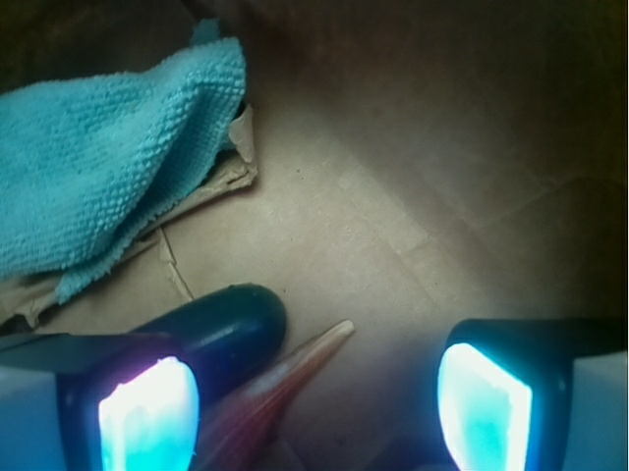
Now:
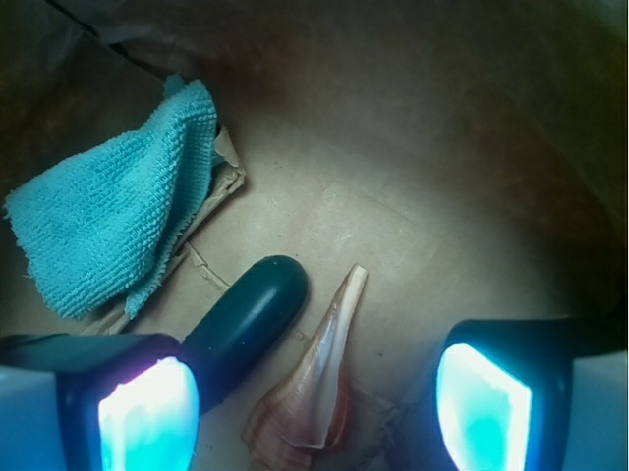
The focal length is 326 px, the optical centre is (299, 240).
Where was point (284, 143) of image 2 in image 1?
[316, 151]
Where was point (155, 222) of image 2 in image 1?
[121, 201]
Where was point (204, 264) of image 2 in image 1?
[172, 262]
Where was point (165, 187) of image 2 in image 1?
[146, 163]
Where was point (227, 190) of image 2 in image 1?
[228, 185]
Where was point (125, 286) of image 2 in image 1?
[61, 265]
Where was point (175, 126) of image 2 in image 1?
[184, 88]
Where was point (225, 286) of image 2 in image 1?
[188, 296]
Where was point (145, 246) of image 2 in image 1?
[100, 227]
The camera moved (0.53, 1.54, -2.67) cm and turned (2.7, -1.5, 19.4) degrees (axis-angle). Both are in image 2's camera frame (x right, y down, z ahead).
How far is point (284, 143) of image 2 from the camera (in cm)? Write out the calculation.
Match in image 1: (316, 151)
Lens distortion: small
Without the rotation = (316, 151) rotated by (-2.7, 1.5, -19.4) degrees = (297, 165)
Disparity in y = 165 - 143 = 22 px
Pixels from centre = 165 - 240 = -75 px
Depth = (focal length * move down - pixels from centre * move ahead) / disparity = (326 * 1.54 - (-75) * (-2.67)) / 22 = (502.04 - 200.25) / 22 = 301.79 / 22 = 13.7 cm
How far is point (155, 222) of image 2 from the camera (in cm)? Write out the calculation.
Match in image 1: (121, 201)
Lens distortion: small
Without the rotation = (121, 201) rotated by (-2.7, 1.5, -19.4) degrees = (132, 276)
Disparity in y = 276 - 222 = 54 px
Pixels from centre = 276 - 240 = 36 px
Depth = (focal length * move down - pixels from centre * move ahead) / disparity = (326 * 1.54 - 36 * (-2.67)) / 54 = (502.04 - (-96.12)) / 54 = 598.16 / 54 = 11.1 cm
